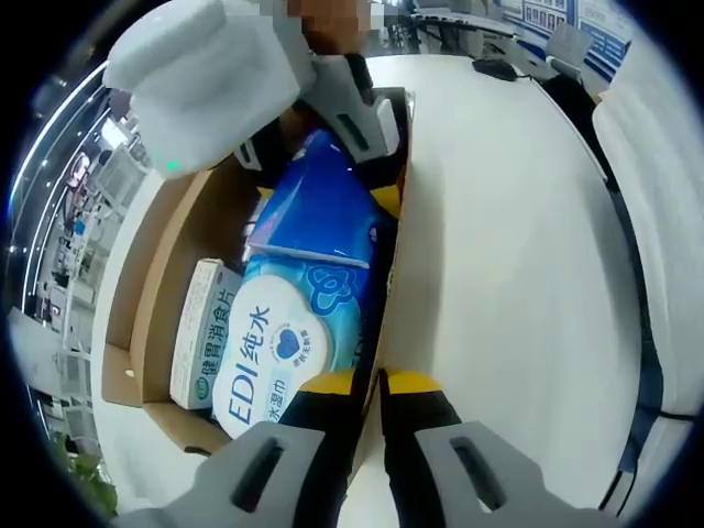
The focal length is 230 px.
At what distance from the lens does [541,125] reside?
0.223 metres

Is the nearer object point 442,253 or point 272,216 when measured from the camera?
point 272,216

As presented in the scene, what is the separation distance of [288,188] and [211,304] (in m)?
0.102

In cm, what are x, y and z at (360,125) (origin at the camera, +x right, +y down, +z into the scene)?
(-0.3, -7.1, 10.3)

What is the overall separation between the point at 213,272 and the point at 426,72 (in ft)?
1.610

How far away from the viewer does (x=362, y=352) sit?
12.6 cm

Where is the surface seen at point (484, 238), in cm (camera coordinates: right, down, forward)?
(10.2, -2.4, 18.0)

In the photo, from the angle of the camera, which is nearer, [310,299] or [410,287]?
[310,299]

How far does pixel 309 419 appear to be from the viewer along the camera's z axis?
6.4cm

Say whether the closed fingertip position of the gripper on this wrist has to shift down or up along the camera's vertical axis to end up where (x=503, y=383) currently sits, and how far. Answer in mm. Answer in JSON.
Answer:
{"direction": "down", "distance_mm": 36}

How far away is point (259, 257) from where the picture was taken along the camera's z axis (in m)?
0.153

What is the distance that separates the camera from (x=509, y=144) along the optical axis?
0.216m

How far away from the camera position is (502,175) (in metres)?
0.201

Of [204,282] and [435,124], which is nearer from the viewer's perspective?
[204,282]

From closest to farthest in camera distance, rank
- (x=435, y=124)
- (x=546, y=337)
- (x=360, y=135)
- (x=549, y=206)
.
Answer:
(x=360, y=135) → (x=546, y=337) → (x=549, y=206) → (x=435, y=124)

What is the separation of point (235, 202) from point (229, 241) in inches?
1.39

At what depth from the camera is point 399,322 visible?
0.168 metres

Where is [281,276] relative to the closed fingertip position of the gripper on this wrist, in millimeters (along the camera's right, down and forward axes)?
(-51, -44, 15)

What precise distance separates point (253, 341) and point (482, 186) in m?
0.233

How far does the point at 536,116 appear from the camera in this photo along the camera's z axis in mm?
234

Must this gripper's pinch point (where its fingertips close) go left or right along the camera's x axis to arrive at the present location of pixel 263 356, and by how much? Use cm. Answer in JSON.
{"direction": "left", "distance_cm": 5.4}

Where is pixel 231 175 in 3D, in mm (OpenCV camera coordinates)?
(-119, -80, 169)

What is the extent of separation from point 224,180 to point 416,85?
34.9 cm

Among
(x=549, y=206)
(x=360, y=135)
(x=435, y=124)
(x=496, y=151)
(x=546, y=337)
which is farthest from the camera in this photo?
(x=435, y=124)

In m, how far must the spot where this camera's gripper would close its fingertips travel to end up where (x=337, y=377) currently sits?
0.027

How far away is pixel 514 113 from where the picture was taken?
240 mm

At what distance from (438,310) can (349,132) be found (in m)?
0.135
